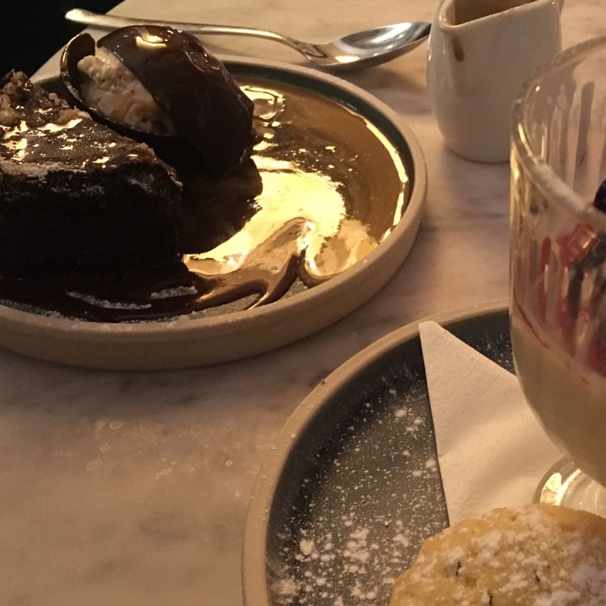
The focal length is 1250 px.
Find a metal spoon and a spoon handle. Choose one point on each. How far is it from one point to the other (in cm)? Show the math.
Metal spoon: at (315, 53), depth ≈ 57.7 cm
Spoon handle: at (179, 26), depth ≈ 59.3 cm
Offset across the image ≈ 6.8 cm
Depth offset = 59.3 - 57.7 = 1.6 cm
Straight-line distance = sqrt(offset across the image^2 + depth offset^2) = sqrt(6.8^2 + 1.6^2) = 7.0 cm
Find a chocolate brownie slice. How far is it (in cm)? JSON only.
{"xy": [68, 190], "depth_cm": 43.0}
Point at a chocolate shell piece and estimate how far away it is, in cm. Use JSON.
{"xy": [178, 91], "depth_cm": 47.5}
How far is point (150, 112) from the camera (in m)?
0.479
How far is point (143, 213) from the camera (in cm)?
42.7
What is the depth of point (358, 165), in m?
0.483
